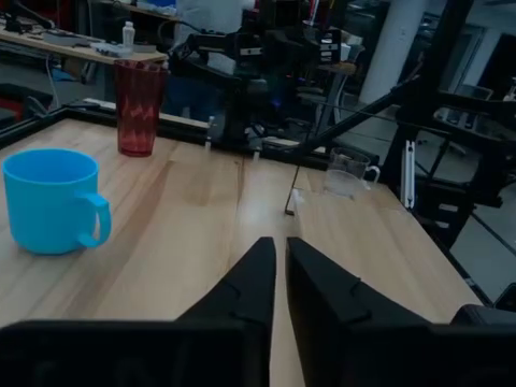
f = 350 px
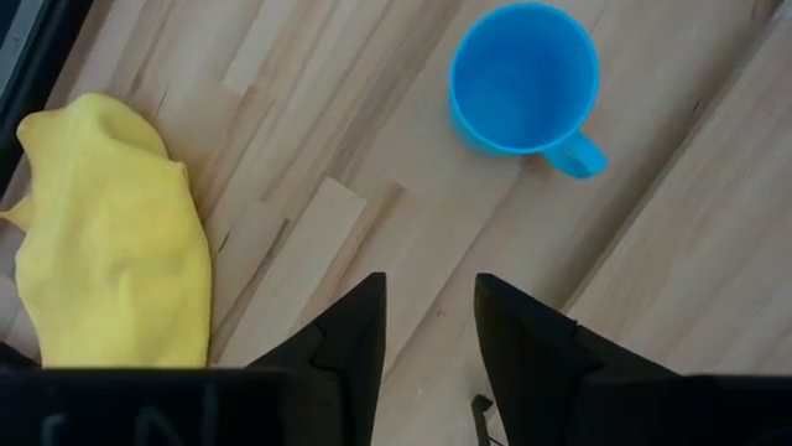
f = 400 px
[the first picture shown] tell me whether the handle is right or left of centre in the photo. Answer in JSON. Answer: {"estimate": "left"}
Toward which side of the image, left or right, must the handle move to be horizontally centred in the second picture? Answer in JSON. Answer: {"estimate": "left"}
